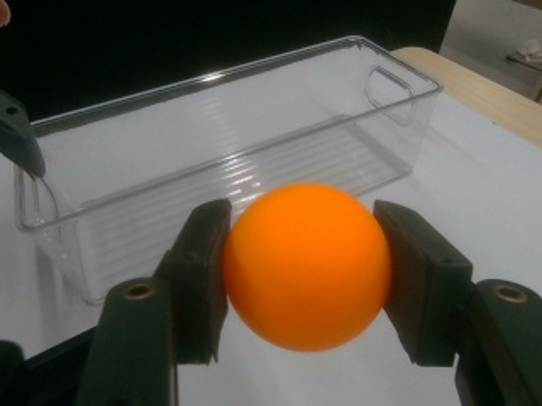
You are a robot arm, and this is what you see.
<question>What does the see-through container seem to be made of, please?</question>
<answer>It seems to be made of clear plastic.</answer>
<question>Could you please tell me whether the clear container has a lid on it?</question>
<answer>No, the clear container is open at the top.</answer>
<question>What's the range from the camera to the spot at pixel (456, 115)? [centimeters] Use a full sentence.</question>
<answer>The z-distance from the camera to the spot at pixel (456, 115) is 34.4 centimetres.</answer>
<question>I'm wondering how far the ball @ (304, 264) is from the spot at pixel (539, 107). [centimeters] Use a full sentence.</question>
<answer>The distance separating the spot at pixel (539, 107) and the ball @ (304, 264) is roughly 43.5 centimetres.</answer>
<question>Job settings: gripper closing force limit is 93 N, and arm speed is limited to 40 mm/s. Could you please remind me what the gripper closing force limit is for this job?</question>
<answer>It is 93 N.</answer>
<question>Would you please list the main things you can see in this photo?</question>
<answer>I can see an orange ball, dark gripper fingers, a clear container, a white surface and part of a fingertip at the edge.</answer>
<question>From where this photo was taken, how far away is the ball @ (304, 264)? [centimeters] Use a full sentence.</question>
<answer>The ball @ (304, 264) sits 7.1 centimetres from the camera.</answer>
<question>Need to know the nearer one: the spot at pixel (58, 19) or the spot at pixel (344, 66). Use a full sentence.</question>
<answer>Comparing how far the spot at pixel (58, 19) and the spot at pixel (344, 66) are from the camera, the nearer is the spot at pixel (344, 66).</answer>
